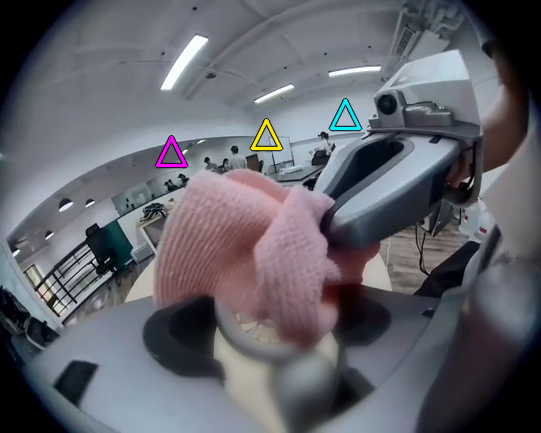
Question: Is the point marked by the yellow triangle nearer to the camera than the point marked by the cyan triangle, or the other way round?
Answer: The point marked by the cyan triangle

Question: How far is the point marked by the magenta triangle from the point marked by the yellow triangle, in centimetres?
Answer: 498cm

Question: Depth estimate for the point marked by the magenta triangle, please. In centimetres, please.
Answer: 517cm

